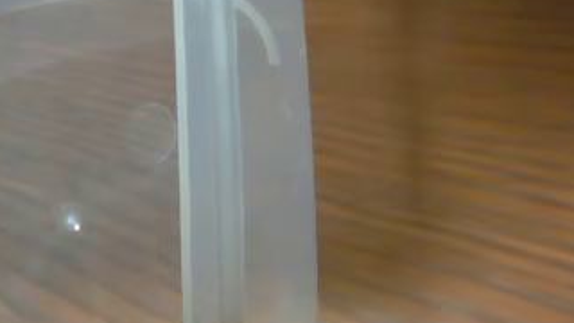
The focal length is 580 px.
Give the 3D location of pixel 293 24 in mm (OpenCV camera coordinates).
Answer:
(2, -56, 241)

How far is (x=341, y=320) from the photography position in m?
0.228

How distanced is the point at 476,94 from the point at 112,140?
162mm

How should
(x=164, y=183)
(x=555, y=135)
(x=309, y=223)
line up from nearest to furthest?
1. (x=555, y=135)
2. (x=309, y=223)
3. (x=164, y=183)

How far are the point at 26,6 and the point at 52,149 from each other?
84mm

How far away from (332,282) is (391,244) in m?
0.027

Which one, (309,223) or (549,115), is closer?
(549,115)

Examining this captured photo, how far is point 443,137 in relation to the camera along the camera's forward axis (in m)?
0.223

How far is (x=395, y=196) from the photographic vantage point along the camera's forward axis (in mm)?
227

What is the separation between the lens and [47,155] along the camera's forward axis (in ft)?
0.934

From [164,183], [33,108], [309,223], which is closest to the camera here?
[309,223]

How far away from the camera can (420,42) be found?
0.747 ft

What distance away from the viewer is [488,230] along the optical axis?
8.50 inches

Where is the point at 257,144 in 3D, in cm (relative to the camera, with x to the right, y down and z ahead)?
(-1.3, -0.7, 23.5)

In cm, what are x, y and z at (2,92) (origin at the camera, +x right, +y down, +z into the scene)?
(-15.2, -3.7, 29.6)

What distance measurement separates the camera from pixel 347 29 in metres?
0.237

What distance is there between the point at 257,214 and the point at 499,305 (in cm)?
9.2

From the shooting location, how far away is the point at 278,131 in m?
0.237

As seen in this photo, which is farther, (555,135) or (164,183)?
(164,183)

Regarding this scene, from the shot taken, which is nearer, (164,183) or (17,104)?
(164,183)

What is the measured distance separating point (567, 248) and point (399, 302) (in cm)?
5.9

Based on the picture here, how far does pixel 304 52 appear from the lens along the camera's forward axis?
0.789 feet

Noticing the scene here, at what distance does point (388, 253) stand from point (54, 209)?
0.544 ft
